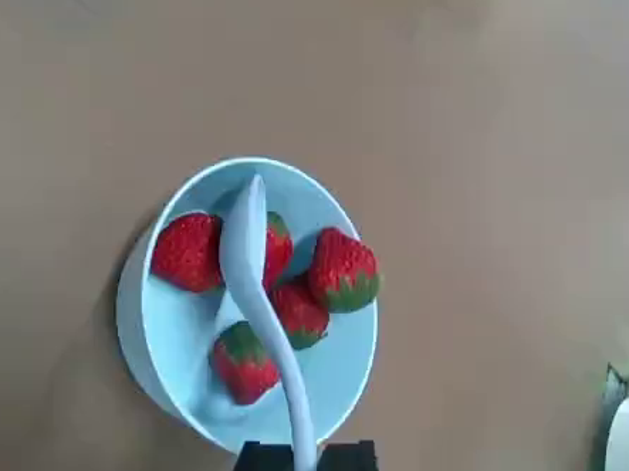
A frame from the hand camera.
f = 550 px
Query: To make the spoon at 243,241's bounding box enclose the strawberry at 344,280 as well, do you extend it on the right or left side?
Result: right
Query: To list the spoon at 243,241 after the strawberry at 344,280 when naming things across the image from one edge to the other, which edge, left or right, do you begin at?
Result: right
